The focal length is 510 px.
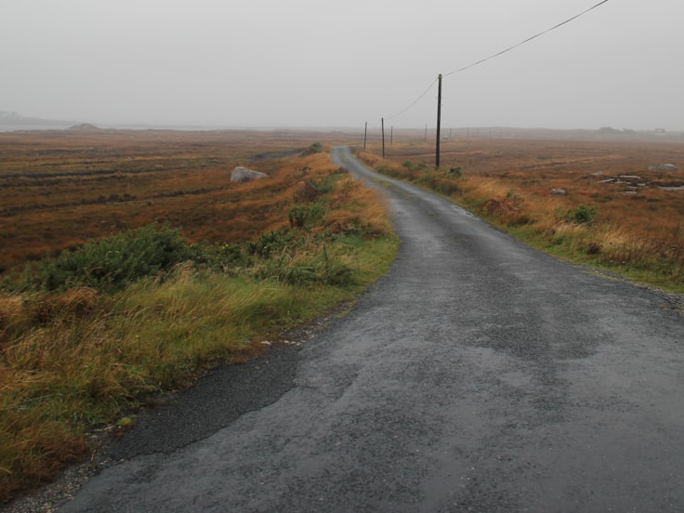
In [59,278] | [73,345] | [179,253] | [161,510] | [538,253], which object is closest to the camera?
[161,510]

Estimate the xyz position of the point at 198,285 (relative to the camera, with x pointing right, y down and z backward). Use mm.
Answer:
(-2283, 470, -8412)

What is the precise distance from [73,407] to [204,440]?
1.40 metres

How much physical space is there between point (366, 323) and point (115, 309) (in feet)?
11.8

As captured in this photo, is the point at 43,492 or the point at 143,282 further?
the point at 143,282

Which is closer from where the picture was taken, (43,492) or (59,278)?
(43,492)

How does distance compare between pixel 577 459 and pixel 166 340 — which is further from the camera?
pixel 166 340

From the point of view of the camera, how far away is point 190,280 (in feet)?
29.4

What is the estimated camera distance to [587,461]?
3.98 meters

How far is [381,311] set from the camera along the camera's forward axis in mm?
8622

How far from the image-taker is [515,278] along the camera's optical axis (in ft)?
35.1

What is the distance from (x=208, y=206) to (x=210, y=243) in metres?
11.4

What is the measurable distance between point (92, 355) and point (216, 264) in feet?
17.9

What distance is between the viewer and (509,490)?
3689 millimetres

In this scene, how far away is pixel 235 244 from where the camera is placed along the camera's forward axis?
1530 cm

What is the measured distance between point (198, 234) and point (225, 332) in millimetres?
20329

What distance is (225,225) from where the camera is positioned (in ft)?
93.3

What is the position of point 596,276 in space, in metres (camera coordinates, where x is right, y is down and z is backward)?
(5.70, 0.45, -10.93)

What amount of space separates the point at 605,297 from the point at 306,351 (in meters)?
5.73

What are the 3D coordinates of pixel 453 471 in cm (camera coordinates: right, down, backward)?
(89, 170, -396)

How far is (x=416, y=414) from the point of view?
4.97 m

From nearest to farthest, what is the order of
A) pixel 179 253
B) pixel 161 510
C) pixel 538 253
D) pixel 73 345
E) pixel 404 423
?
pixel 161 510 → pixel 404 423 → pixel 73 345 → pixel 179 253 → pixel 538 253

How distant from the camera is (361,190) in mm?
25076
